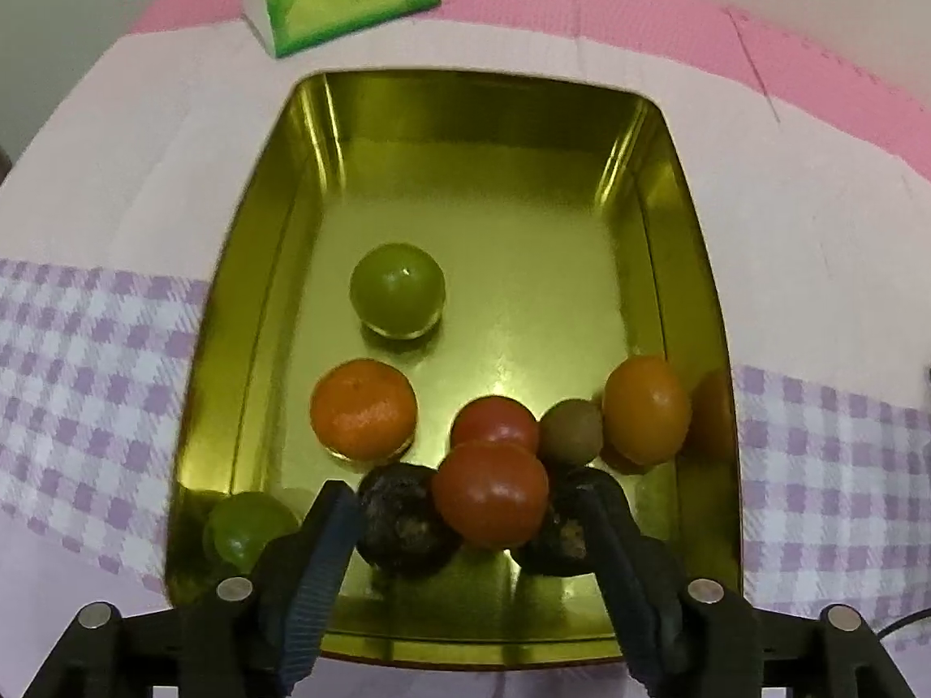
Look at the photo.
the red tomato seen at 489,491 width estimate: 3.4 centimetres
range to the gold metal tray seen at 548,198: 23.4 centimetres
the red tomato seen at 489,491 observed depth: 13.5 centimetres
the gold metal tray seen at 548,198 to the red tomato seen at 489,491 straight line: 15.6 centimetres
